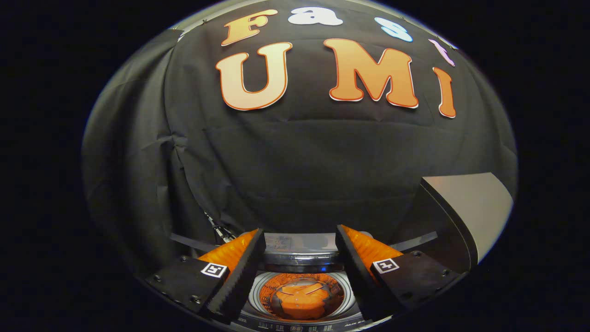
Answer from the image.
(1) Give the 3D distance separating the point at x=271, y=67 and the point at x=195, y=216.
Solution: 90.4 centimeters or so.
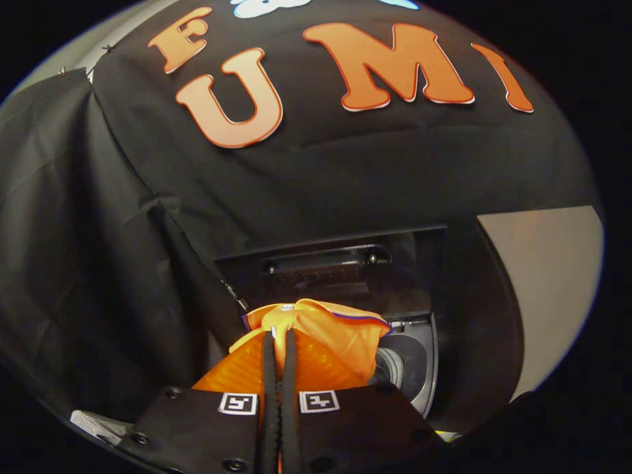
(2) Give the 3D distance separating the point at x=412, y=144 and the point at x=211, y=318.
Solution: 107.3 centimeters or so.
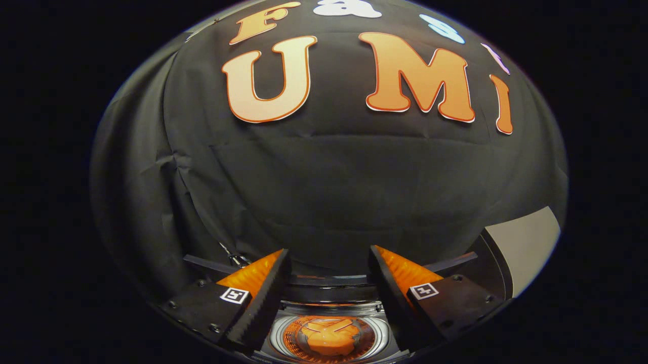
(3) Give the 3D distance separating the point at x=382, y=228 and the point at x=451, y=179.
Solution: 34.6 centimeters or so.
